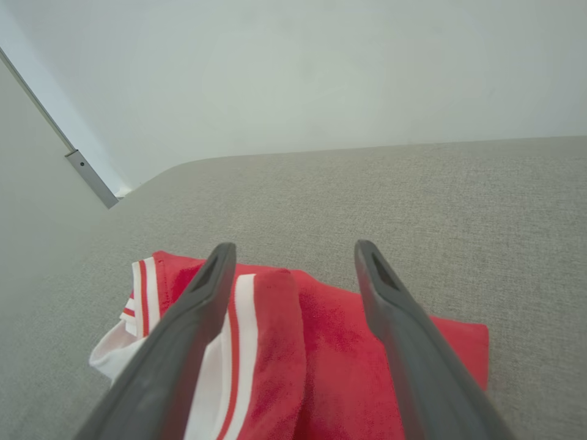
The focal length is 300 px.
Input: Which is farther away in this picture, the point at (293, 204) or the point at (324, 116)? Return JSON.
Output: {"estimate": "point at (324, 116)"}
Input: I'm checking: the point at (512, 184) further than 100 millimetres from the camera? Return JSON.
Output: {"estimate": true}
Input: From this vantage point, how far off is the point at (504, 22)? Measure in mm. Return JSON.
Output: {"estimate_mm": 390}
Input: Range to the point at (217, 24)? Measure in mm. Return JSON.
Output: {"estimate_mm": 595}
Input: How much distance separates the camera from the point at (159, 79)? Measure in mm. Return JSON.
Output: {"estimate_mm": 738}
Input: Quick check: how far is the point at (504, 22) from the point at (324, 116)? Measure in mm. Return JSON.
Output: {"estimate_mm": 302}
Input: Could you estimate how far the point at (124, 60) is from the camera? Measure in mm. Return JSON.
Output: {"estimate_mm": 752}
